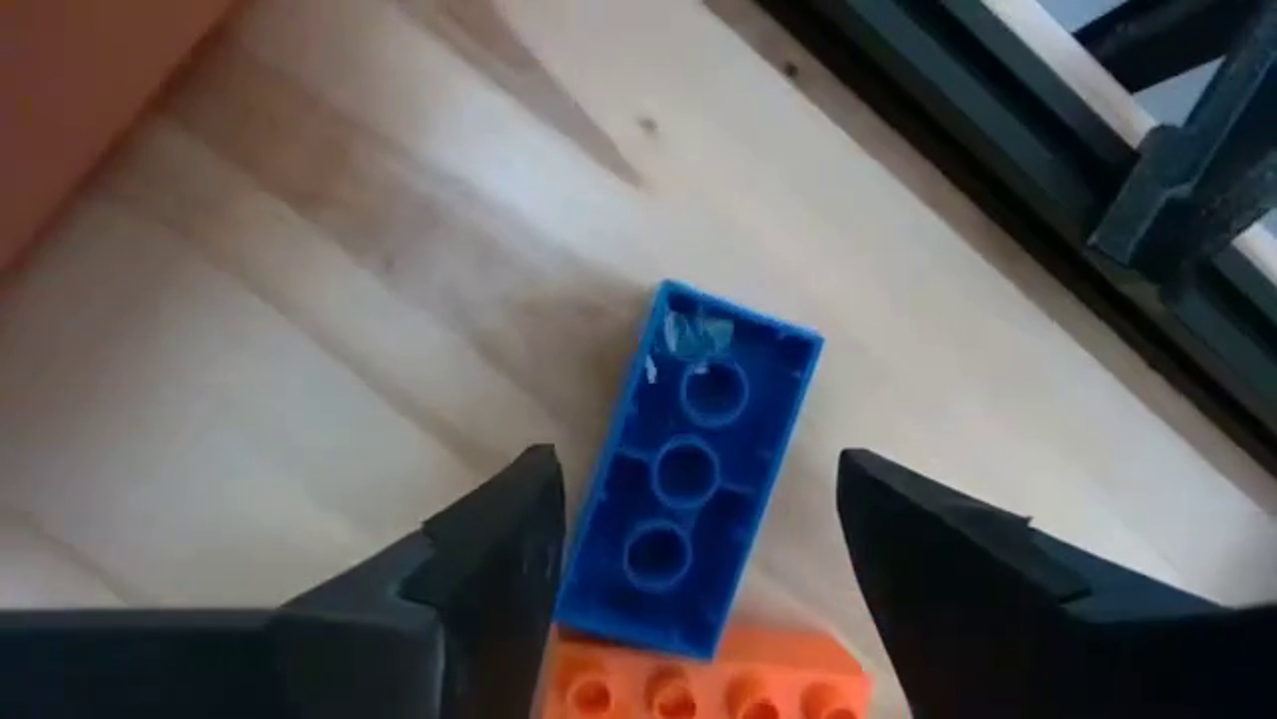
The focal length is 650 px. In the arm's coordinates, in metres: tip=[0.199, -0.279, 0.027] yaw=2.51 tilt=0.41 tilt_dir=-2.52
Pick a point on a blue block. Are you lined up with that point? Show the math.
Blue block: pixel (687, 470)
Going straight down, the gripper lands at: (691, 462)
Offset right in the picture ~ -0.001 m
Offset up in the picture ~ -0.002 m
Picture right, in the arm's axes = (cos(yaw), sin(yaw)) = (cos(2.51), sin(2.51)) = (-0.807, 0.590)
Picture up, in the arm's axes = (-sin(yaw), cos(yaw)) = (-0.590, -0.807)
Move = offset right * picture right + offset up * picture up = -0.001 * (-0.807, 0.590) + (-0.002) * (-0.590, -0.807) = (0.002, 0.001) m
Target = tip + move = (0.199, -0.279) + (0.002, 0.001) = (0.201, -0.278) m
Distance to move = sqrt(0.002**2 + 0.001**2) = 0.002 m
Lined up (within 0.02 m)? 0.002 < 0.02, so yes
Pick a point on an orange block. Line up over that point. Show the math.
Orange block: pixel (697, 676)
Going straight down, the gripper lands at: (691, 462)
Offset right in the picture ~ 0.002 m
Offset up in the picture ~ -0.043 m
Picture right, in the arm's axes = (cos(yaw), sin(yaw)) = (cos(2.51), sin(2.51)) = (-0.807, 0.590)
Picture up, in the arm's axes = (-sin(yaw), cos(yaw)) = (-0.590, -0.807)
Move = offset right * picture right + offset up * picture up = 0.002 * (-0.807, 0.590) + (-0.043) * (-0.590, -0.807) = (0.024, 0.036) m
Target = tip + move = (0.199, -0.279) + (0.024, 0.036) = (0.223, -0.243) m
Distance to move = sqrt(0.024**2 + 0.036**2) = 0.043 m
Already lined up (within 0.02 m)? 0.043 >= 0.02, so no
